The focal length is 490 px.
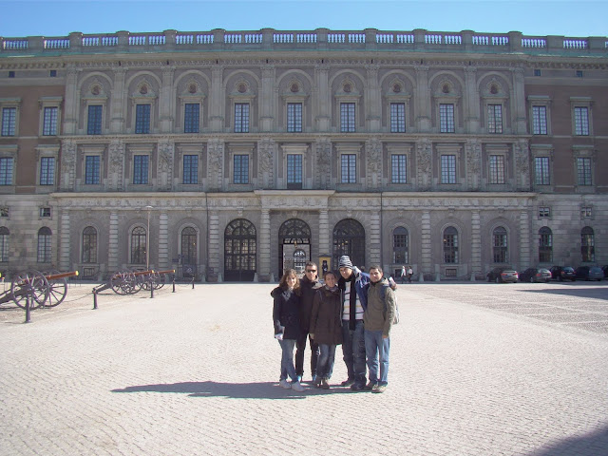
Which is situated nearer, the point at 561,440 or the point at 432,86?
the point at 561,440

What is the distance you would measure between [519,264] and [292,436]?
38.0 m

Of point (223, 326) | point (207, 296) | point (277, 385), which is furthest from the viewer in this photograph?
point (207, 296)

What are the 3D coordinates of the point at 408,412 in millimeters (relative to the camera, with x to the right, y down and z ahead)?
(1394, 2476, 6574)

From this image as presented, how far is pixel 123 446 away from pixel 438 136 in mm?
37898

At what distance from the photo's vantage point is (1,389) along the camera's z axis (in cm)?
764

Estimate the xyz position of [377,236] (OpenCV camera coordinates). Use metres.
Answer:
(5.85, 0.64, 38.97)

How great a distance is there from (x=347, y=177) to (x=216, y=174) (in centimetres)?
1057

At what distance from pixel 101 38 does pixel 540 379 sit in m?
43.9

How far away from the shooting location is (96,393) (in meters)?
7.46

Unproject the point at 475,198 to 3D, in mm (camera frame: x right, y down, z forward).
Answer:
(13708, -2392, 39219)

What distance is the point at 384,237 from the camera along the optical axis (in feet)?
128

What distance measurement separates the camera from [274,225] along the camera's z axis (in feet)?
128

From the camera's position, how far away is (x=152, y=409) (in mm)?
6699

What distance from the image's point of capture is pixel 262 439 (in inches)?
222

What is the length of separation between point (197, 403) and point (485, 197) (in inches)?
1431

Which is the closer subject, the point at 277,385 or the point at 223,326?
the point at 277,385

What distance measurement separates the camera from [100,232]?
3956 centimetres

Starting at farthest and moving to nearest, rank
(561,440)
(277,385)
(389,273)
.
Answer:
(389,273), (277,385), (561,440)

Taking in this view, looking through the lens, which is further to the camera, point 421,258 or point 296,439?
point 421,258

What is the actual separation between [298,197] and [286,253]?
463 cm

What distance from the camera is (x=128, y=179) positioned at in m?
40.0

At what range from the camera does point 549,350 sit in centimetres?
1070
